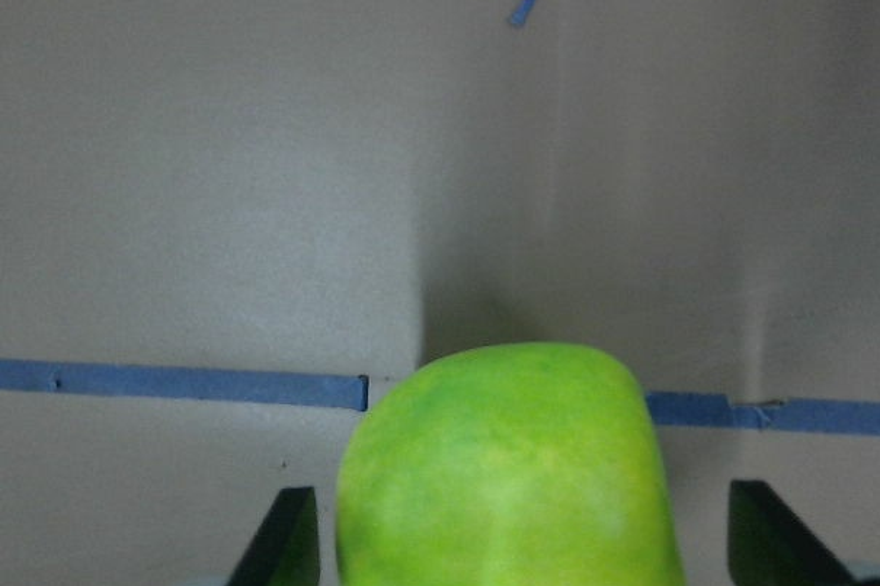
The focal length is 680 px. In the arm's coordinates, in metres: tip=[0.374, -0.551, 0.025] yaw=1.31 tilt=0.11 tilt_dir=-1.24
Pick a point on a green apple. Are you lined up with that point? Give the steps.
Green apple: pixel (502, 480)
Spot straight below the gripper: (520, 442)
Gap right in the image ≈ -0.002 m
Gap up in the image ≈ 0.023 m (as if seen from straight overhead; perspective puts the point's pixel below the landing spot)
Image right, in the arm's axes = (cos(yaw), sin(yaw)) = (cos(1.31), sin(1.31)) = (0.258, 0.966)
Image up, in the arm's axes = (-sin(yaw), cos(yaw)) = (-0.966, 0.258)
Move = gap right × image right + gap up × image up = -0.002 × (0.258, 0.966) + 0.023 × (-0.966, 0.258) = (-0.023, 0.004) m
Goal = tip + move = (0.374, -0.551) + (-0.023, 0.004) = (0.351, -0.547) m
Distance to move = √((-0.023)² + 0.004²) = 0.023 m
Lined up (within 0.02 m)? 0.023 ≥ 0.02, so no
